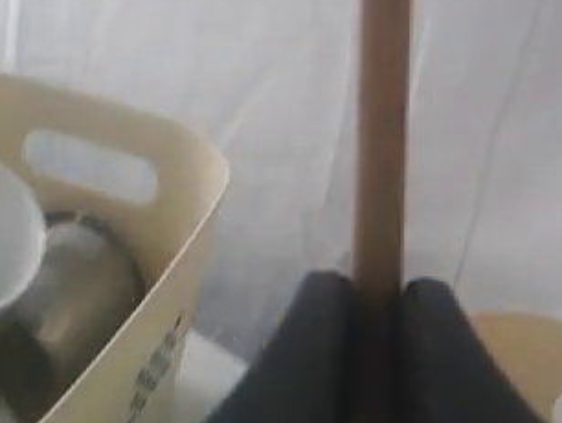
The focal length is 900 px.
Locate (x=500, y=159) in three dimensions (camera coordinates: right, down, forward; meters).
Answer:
(0.119, -0.028, 0.484)

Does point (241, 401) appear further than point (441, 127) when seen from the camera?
No

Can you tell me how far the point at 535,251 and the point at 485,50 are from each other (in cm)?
11.5

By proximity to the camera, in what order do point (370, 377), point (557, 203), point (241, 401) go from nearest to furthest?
point (241, 401)
point (370, 377)
point (557, 203)

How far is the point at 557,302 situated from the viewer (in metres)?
0.496

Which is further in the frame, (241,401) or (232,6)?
(232,6)

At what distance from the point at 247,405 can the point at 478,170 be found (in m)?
0.424

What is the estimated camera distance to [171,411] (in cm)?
51.4

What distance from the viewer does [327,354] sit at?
99 mm

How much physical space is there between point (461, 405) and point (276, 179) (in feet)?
1.671

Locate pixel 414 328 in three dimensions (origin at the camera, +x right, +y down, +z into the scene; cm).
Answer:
(1.5, 1.3, 10.4)

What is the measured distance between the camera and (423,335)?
0.332ft

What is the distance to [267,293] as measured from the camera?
633mm

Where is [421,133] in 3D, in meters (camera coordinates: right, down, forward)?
(0.079, -0.044, 0.507)

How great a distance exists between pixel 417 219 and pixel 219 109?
0.155m

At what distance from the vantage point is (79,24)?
25.07 inches

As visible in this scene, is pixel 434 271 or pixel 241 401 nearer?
pixel 241 401

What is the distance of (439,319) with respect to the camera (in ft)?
0.335

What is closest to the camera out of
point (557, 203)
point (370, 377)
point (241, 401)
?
point (241, 401)

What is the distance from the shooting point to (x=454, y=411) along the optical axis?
85 mm

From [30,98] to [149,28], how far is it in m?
0.119

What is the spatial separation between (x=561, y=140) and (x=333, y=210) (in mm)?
165

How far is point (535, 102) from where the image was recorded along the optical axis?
1.502 feet
